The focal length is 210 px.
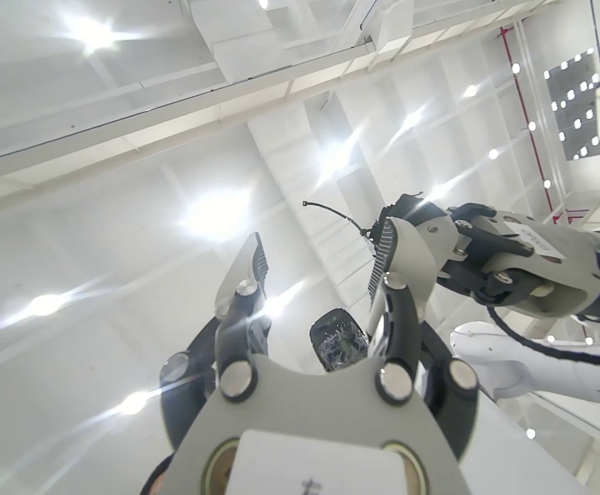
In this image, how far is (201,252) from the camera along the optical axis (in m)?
2.23

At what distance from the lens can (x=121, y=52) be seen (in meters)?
1.98

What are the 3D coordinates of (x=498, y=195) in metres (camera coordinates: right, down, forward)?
(3.340, -0.677, 3.873)

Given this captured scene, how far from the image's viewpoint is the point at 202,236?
7.295 feet

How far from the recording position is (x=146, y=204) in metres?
2.12

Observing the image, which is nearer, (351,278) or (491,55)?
(351,278)

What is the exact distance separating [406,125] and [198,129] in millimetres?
2709

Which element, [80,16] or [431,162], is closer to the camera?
[80,16]

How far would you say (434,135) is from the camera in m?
3.25

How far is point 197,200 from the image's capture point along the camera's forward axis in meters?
2.23

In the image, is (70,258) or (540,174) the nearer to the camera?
(70,258)

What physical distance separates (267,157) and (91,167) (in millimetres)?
1537

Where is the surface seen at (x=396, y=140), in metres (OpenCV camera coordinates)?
(1.139, -1.330, 3.028)

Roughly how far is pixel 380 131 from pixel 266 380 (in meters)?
3.33

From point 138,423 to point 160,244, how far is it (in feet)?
5.61

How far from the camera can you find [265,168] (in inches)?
97.78

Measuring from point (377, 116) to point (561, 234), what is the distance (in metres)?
3.26

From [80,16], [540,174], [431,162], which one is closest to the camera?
[80,16]

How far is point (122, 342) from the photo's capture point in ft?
6.55

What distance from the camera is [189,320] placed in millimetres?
2169

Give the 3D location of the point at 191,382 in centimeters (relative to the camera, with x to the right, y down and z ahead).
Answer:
(-4.4, 5.2, 7.2)

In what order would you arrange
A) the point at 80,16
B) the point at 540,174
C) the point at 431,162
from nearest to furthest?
the point at 80,16
the point at 431,162
the point at 540,174

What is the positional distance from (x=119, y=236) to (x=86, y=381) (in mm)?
1309
